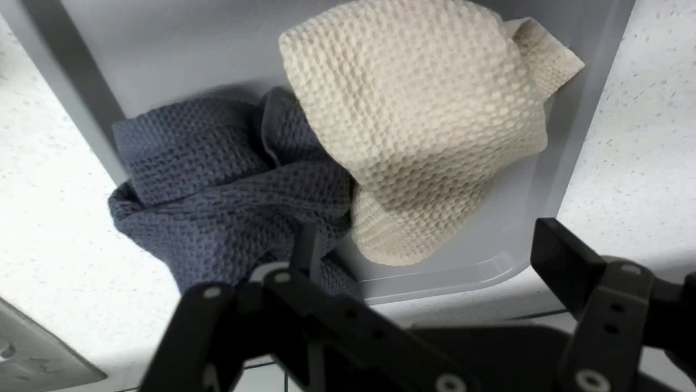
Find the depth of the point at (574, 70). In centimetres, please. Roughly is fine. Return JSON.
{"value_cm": 23}
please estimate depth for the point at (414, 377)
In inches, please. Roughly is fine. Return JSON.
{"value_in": 3}
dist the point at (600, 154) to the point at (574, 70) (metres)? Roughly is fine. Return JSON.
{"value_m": 0.08}
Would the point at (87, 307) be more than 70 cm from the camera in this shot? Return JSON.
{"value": false}
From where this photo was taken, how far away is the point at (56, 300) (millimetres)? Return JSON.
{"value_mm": 351}
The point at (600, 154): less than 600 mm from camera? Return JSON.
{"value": true}
